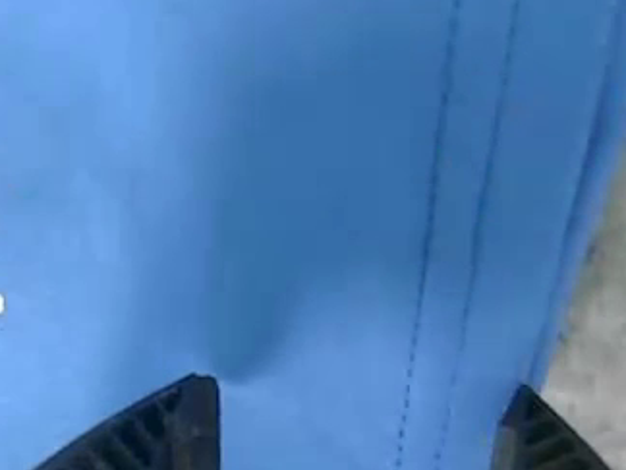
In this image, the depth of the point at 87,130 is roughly 106 mm.
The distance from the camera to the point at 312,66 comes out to 103 mm.
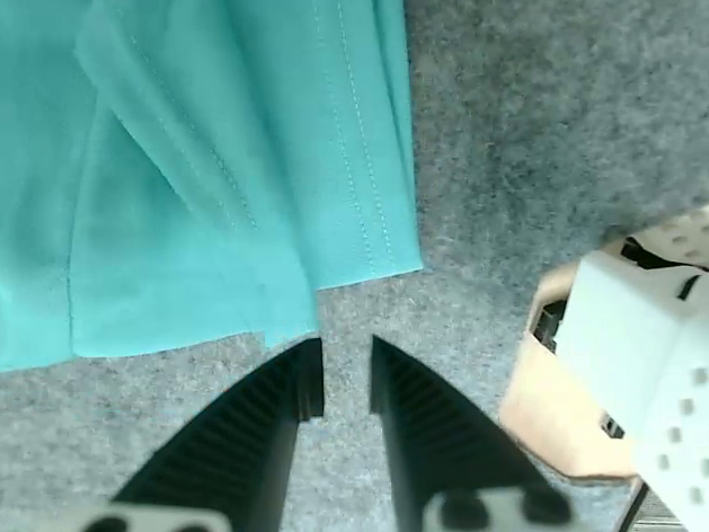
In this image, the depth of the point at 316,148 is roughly 163 mm.
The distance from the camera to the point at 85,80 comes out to 146 mm.
